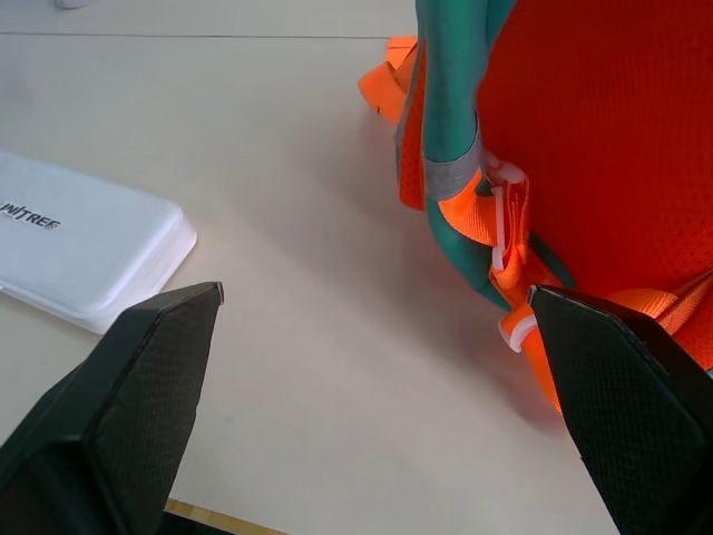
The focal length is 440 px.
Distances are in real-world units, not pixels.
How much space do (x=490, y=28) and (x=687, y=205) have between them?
7.7 cm

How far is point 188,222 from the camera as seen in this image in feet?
0.773

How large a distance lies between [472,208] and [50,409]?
0.434ft

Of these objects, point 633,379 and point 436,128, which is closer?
point 633,379

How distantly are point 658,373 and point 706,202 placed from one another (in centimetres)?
8.7

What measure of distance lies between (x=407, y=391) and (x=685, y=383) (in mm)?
139

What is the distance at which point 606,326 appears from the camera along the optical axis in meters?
0.073

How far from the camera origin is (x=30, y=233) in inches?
8.98

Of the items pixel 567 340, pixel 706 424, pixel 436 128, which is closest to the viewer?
pixel 706 424

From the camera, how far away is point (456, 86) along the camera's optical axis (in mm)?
117

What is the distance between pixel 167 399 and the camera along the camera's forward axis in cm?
7.3

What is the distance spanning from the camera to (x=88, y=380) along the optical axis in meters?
0.060

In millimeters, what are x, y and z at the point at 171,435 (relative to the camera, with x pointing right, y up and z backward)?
(-31, -29, -74)

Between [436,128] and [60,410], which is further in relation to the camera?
[436,128]

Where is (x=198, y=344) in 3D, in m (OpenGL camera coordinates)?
(-0.031, -0.016, -0.090)

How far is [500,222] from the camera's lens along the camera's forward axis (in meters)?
0.153

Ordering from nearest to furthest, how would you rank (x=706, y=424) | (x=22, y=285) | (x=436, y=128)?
(x=706, y=424), (x=436, y=128), (x=22, y=285)

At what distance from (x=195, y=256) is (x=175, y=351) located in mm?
180

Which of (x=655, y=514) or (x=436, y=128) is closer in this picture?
(x=655, y=514)

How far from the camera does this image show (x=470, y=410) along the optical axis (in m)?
0.183

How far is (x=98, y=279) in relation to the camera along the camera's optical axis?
0.683 feet

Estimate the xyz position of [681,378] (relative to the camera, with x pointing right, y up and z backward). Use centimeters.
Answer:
(4.7, -1.6, -6.1)
